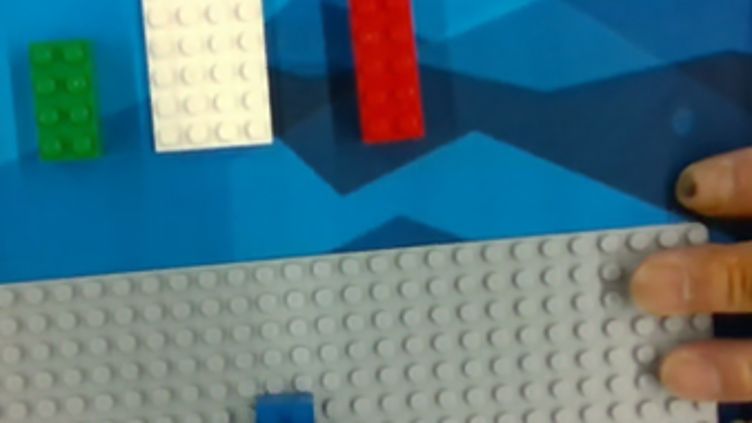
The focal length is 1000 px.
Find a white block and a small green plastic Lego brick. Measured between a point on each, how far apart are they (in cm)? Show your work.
White block: at (205, 41), depth ≈ 26.9 cm
Small green plastic Lego brick: at (61, 58), depth ≈ 26.5 cm
Gap in the image plane ≈ 3.8 cm
Depth gap = 26.9 - 26.5 = 0.4 cm
Total distance = √(gap in the image plane² + depth gap²) = √(3.8² + 0.4²) = 3.8 cm
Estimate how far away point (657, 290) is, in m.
0.260
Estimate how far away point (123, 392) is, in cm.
28.5
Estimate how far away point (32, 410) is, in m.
0.285
